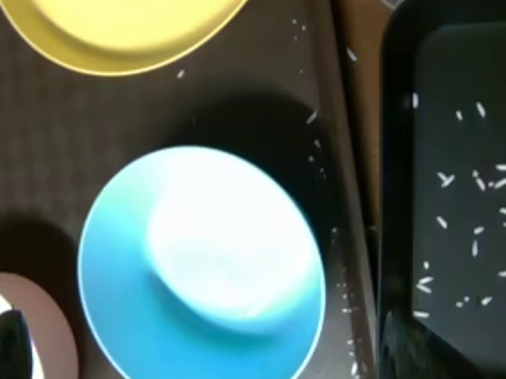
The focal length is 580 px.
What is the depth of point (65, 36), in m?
0.329
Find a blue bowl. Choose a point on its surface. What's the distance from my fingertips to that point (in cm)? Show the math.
Where the fingertips would meet: at (197, 362), depth ~ 9.5 cm
Blue bowl: at (201, 265), depth ~ 30.0 cm
Forward = object depth - fingertip depth = 30.0 - 9.5 = 20.5 cm
Right of the fingertips ~ 0.1 cm
Down from the fingertips ~ 2.5 cm
Distance = sqrt(forward**2 + right**2 + down**2) = sqrt(20.5**2 + 0.1**2 + 2.5**2) = 20.7 cm
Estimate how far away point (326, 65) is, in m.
0.275
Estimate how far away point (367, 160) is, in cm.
26.9
